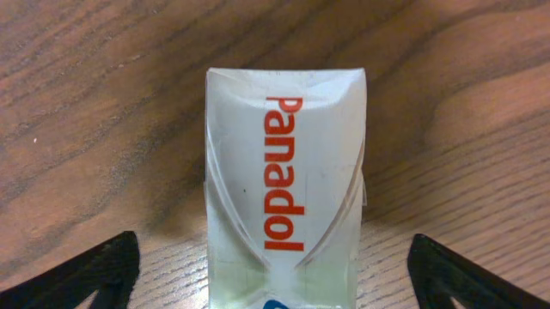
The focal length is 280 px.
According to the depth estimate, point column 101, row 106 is 11 centimeters from the camera.
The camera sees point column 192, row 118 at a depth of 11 centimeters.
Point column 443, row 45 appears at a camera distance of 10 centimeters.
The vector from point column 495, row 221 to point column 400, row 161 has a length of 4 centimeters.
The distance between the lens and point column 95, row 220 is 12 centimeters.
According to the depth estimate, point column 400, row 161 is 11 centimeters from the camera.
